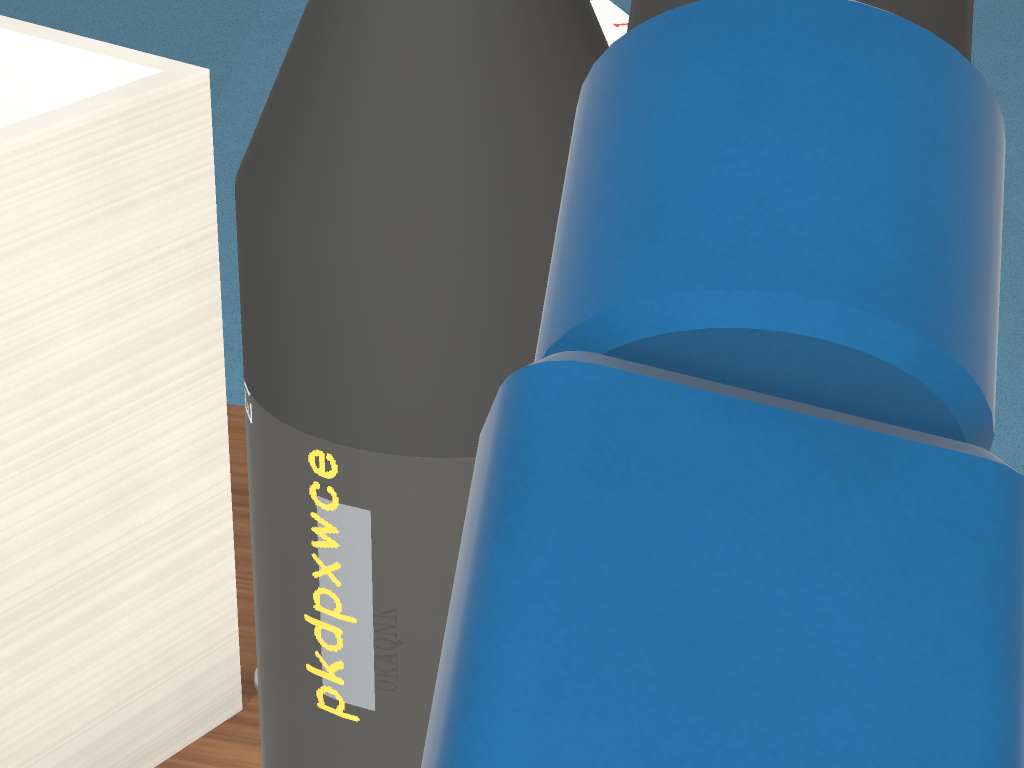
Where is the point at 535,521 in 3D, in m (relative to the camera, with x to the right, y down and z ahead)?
(0.002, 0.015, 0.245)

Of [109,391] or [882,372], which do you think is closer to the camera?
[882,372]

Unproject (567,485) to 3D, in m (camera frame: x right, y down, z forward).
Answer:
(0.006, 0.011, 0.247)

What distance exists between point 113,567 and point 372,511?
15.4 cm

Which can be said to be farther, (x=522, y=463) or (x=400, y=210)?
(x=400, y=210)

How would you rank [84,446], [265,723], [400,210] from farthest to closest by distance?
[84,446]
[265,723]
[400,210]

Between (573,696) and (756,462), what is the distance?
0.04 m

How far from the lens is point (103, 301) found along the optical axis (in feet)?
1.67

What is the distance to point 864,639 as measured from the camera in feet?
0.81

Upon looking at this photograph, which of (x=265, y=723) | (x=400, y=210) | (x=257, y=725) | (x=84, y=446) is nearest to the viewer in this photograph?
(x=400, y=210)

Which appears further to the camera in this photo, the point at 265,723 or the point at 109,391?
the point at 109,391

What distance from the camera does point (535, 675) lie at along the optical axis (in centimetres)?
23.5

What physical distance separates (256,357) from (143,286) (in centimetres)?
11.9

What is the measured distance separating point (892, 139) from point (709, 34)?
0.03 metres

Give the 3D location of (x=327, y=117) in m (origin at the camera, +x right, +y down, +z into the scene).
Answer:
(-0.030, -0.044, 0.381)

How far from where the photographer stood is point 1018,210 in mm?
2669

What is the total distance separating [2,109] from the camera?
553 mm

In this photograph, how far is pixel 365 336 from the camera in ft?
1.26

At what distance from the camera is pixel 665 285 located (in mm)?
255

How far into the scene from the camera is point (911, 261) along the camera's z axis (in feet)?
0.85

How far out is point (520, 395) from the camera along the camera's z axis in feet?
0.84

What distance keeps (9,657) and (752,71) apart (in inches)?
11.76

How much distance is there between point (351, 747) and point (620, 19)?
0.681 feet
